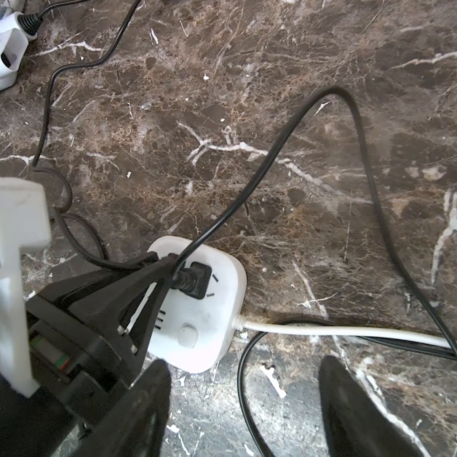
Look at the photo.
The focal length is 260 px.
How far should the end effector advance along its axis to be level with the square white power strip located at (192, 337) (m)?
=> approx. 0.093m
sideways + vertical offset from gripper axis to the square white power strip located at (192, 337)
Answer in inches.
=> left: 1.7in / down: 3.4in
